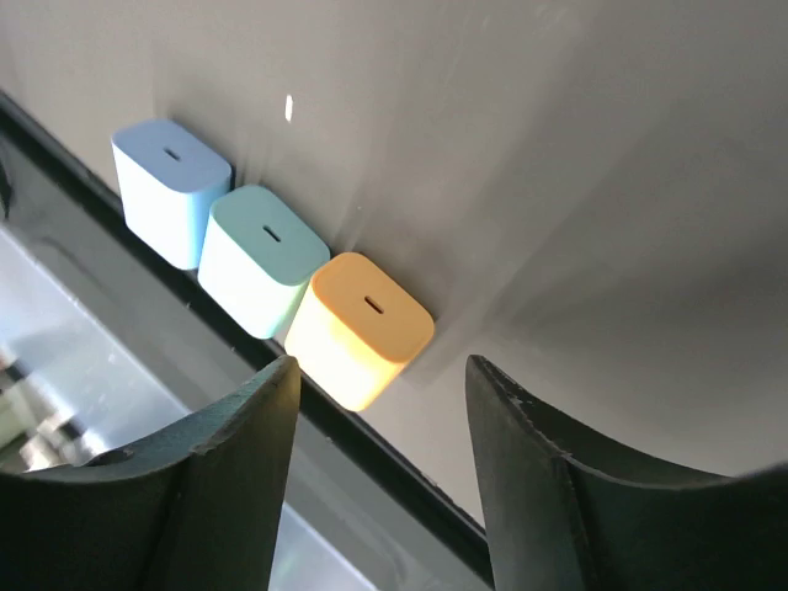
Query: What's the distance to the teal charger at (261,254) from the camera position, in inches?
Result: 6.5 inches
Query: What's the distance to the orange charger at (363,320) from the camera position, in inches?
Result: 6.1 inches
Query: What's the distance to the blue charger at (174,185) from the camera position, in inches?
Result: 6.7 inches
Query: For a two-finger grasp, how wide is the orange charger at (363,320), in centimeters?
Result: 4.1 centimeters
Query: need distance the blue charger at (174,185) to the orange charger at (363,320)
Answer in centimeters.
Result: 8.4 centimeters
